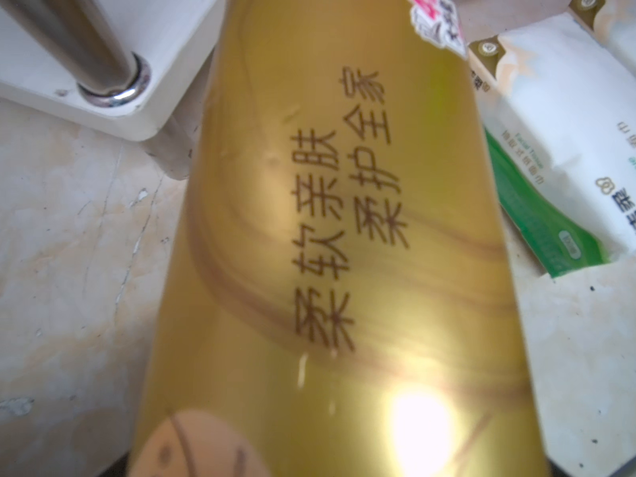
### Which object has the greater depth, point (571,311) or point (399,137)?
Point (571,311)

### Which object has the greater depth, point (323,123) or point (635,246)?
Point (635,246)

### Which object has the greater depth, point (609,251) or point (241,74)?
Point (609,251)

